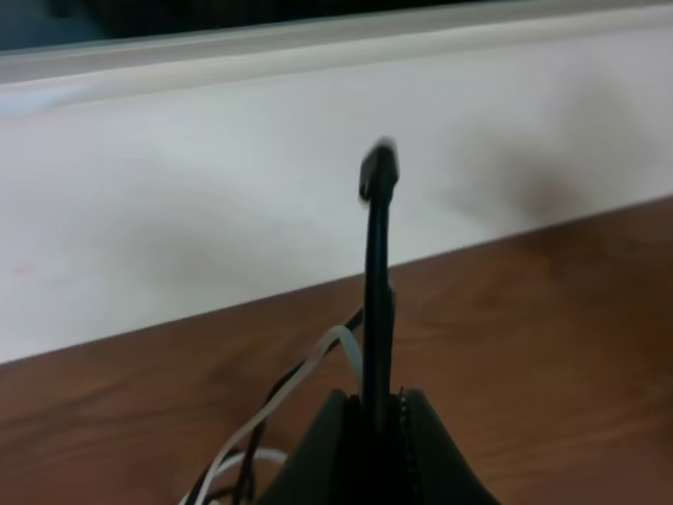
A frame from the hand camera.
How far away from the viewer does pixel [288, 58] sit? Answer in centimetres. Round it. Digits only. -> 44
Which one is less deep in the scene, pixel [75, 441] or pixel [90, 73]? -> pixel [90, 73]
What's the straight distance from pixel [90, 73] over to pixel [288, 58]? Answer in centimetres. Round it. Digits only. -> 17
